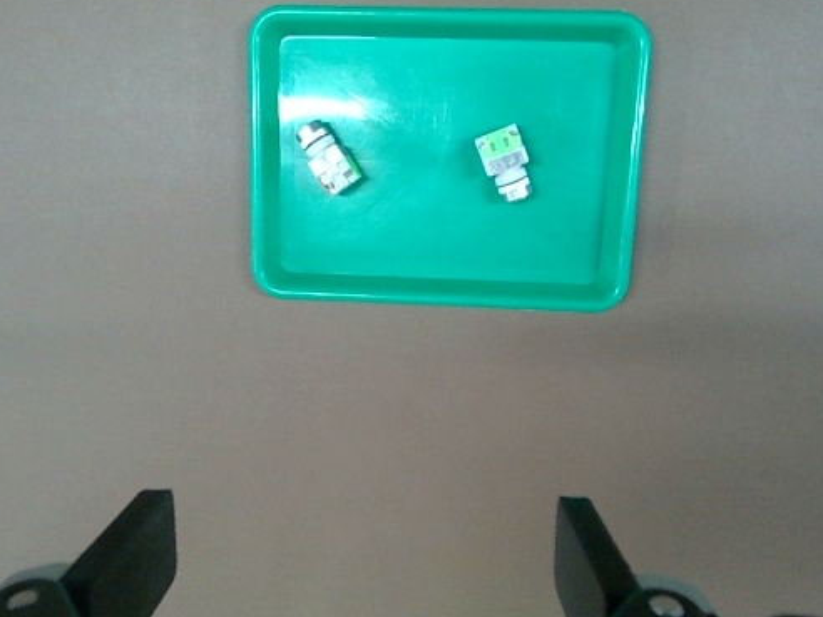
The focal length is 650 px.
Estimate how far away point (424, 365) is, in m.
0.625
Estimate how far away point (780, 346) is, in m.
0.602
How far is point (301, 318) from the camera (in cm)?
62.3
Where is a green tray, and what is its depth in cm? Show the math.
Position in the image: (407, 82)
Opposite edges: (251, 150), (639, 162)
Apparent size = √((639 − 251)² + (162 − 150)²) = 388 px
True size ≈ 33.6 cm
Distance from the camera = focal length × true size / apparent size = 650 × 33.6 / 388 = 56.3 cm
